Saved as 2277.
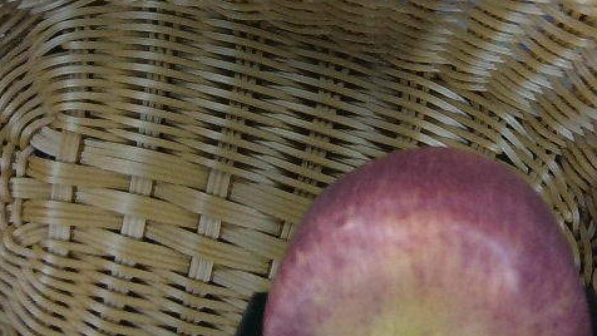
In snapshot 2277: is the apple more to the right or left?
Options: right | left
right

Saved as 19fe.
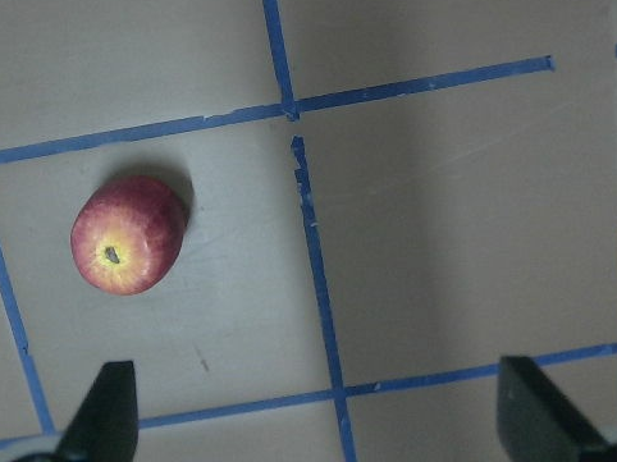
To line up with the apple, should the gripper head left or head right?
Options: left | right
left

